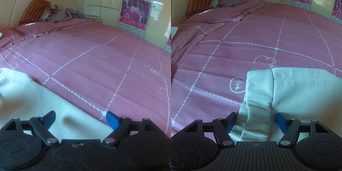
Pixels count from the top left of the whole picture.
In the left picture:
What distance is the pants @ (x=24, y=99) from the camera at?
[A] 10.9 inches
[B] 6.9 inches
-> [B]
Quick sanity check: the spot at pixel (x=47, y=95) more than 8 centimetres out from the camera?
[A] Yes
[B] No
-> [A]
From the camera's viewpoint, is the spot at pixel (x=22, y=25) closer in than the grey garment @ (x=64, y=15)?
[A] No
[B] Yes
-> [B]
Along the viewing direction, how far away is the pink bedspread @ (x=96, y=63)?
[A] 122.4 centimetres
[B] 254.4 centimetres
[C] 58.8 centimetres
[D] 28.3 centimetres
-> [D]
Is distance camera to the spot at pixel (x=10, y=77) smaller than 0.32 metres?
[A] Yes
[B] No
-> [A]
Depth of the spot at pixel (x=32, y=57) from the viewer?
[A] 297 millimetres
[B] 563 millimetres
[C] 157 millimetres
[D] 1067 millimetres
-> [A]
